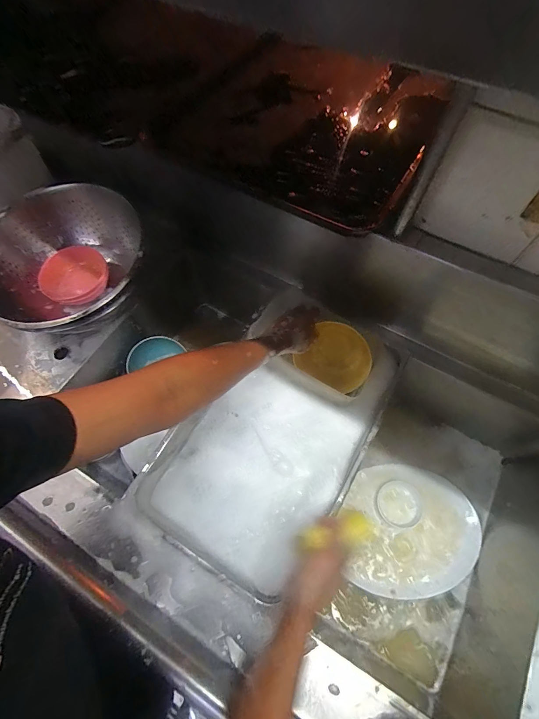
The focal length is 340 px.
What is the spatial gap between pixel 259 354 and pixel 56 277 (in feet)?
1.657

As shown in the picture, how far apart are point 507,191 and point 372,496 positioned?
2.046 feet

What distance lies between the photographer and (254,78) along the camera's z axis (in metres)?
0.773

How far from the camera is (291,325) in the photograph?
605 mm

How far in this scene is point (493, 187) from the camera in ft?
1.525

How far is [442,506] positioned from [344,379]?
0.366m

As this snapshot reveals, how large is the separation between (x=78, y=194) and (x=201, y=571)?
745 millimetres

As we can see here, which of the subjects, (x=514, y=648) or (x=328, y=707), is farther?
(x=514, y=648)

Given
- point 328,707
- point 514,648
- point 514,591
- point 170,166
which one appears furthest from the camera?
point 170,166

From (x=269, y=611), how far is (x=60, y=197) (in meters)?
0.851

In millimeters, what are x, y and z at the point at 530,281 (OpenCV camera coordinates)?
(407, -122, 532)

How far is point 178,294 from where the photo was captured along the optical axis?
0.922 meters

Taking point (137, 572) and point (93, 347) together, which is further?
point (93, 347)

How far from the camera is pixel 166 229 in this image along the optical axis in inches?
31.75

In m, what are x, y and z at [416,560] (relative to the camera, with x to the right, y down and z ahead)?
(0.309, 0.421, 0.714)

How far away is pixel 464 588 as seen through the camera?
2.291 feet

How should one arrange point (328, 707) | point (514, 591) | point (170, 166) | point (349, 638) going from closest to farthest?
point (328, 707)
point (514, 591)
point (349, 638)
point (170, 166)

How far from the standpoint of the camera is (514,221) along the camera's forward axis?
0.481m

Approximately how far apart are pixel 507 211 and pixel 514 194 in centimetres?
2.4

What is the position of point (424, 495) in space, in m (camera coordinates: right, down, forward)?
(0.351, 0.307, 0.770)

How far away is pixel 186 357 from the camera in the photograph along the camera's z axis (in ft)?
1.388

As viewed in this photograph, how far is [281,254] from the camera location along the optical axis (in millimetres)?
854
